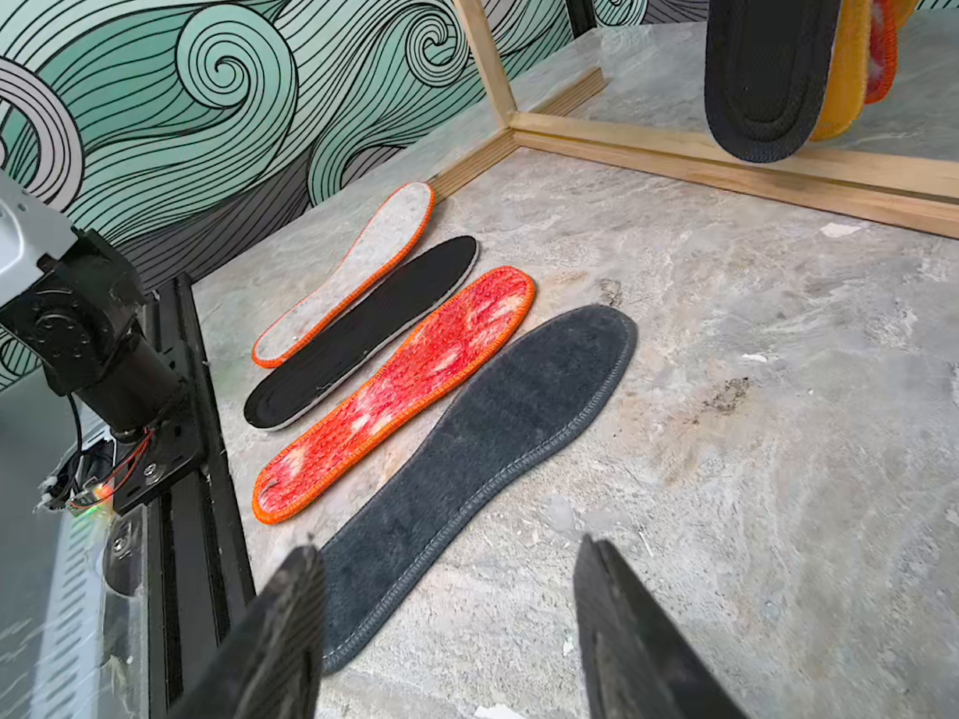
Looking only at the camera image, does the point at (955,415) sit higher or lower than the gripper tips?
higher
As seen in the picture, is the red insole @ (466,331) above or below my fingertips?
above
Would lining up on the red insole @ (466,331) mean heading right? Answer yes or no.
yes
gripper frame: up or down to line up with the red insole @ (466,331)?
down
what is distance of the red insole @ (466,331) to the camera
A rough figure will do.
roughly 40 cm
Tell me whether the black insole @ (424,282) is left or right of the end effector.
left
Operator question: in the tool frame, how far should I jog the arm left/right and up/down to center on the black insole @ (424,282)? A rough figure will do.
left 2 cm, down 10 cm
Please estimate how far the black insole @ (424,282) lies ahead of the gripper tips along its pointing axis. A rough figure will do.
roughly 37 cm
